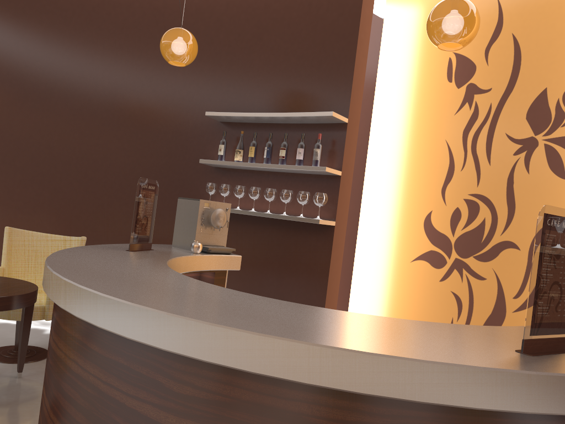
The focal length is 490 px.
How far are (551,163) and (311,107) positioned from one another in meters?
1.95

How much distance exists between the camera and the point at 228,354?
1.22 m

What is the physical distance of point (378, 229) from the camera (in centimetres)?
470

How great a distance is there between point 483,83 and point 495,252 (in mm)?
1405

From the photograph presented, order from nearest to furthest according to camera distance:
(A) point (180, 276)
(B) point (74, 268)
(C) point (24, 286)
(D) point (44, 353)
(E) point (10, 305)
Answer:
(B) point (74, 268) < (A) point (180, 276) < (E) point (10, 305) < (C) point (24, 286) < (D) point (44, 353)

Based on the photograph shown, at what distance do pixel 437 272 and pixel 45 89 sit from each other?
4414 millimetres

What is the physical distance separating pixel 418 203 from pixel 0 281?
3.44m

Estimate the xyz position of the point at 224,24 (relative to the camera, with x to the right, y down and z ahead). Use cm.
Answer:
(-57, -184, 482)

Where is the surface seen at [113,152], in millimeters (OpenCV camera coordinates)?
(-1762, -620, 5115)

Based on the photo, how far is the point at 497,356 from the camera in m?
1.27

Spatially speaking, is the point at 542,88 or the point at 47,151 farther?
the point at 47,151

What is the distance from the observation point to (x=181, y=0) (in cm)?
500

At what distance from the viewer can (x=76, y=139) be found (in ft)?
17.0

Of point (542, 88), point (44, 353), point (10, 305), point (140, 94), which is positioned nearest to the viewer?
point (10, 305)

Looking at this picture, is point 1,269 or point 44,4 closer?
point 1,269

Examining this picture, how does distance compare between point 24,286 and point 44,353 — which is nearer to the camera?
point 24,286

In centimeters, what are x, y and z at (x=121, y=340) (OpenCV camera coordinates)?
(-48, 38, 145)

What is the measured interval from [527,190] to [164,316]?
332 cm

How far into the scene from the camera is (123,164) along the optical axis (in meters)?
5.09

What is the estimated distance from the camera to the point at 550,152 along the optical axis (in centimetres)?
365

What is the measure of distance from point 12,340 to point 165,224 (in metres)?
1.69

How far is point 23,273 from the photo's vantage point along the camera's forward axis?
4.30 meters

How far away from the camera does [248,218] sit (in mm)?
4567
